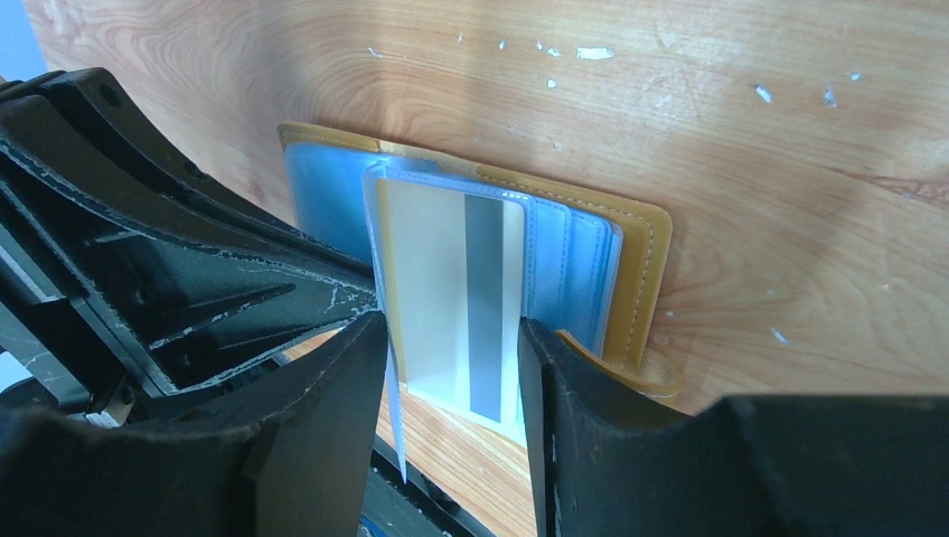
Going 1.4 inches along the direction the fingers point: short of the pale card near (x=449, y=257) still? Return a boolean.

False

